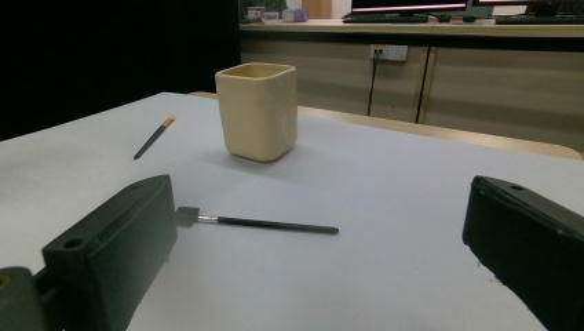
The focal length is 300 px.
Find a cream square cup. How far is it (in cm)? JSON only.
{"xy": [258, 112], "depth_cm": 35.0}
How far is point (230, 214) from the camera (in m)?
0.302
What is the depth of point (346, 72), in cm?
157.5
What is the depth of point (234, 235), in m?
0.274
